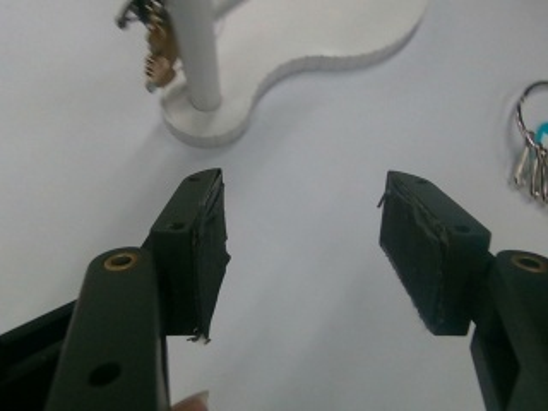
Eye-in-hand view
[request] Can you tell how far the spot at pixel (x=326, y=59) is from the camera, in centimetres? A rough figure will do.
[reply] It's roughly 26 centimetres from the lens.
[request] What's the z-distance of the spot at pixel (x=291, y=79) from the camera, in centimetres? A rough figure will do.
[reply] 26 centimetres or so.
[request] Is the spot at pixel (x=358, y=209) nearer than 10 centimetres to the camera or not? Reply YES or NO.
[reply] NO
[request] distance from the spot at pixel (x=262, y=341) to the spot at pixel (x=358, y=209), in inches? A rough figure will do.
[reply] ~4 inches
